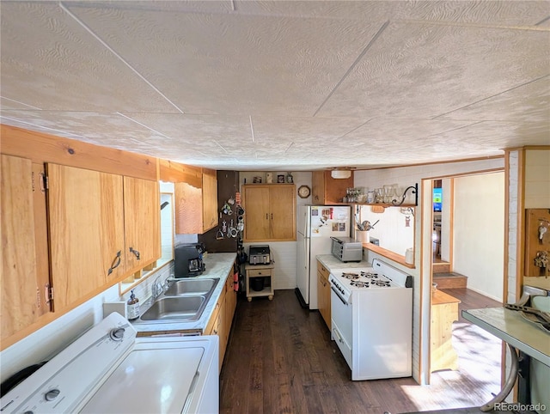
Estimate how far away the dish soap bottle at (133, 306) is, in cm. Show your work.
Opposite edges: (133, 289), (133, 320)
True size ~ 24.0 cm
Size in the image = 320 - 289 = 31 px
Focal length ~ 240 px
Distance from the camera = focal length * true size / size in the image = 240 * 24.0 / 31 = 185.8 cm
